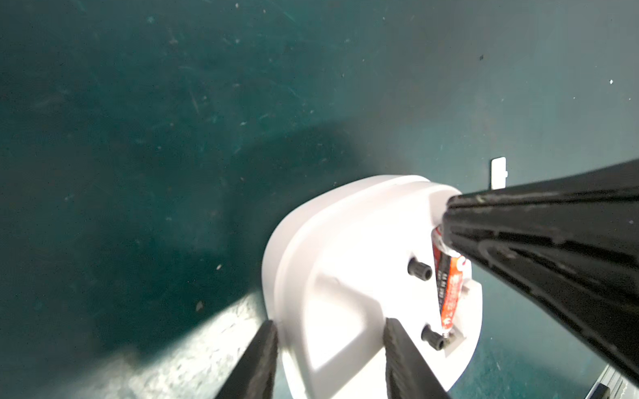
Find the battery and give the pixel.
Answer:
[450,282]

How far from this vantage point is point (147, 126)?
8.4 centimetres

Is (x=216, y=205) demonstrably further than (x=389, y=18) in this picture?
No

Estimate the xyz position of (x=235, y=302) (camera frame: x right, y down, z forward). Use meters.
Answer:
(-0.031, 0.036, 0.105)

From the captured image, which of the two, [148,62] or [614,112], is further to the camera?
[614,112]

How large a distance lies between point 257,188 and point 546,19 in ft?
0.811

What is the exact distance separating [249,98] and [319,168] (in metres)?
0.038

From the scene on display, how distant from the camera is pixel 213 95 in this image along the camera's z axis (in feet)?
0.301

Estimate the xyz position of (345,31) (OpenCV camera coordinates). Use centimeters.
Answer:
(1.1, -6.8, 11.4)

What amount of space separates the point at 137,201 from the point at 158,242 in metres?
0.014

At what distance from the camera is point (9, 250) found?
0.242 ft

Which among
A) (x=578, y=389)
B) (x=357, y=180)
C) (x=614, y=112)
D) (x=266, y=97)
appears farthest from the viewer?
(x=578, y=389)

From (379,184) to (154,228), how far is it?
8.1 cm

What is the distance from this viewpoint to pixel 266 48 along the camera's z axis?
0.098 m

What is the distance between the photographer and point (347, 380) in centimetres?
8.7

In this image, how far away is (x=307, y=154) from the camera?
0.366 feet

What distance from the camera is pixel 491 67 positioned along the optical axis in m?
0.166

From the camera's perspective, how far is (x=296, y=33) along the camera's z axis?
10.3 centimetres
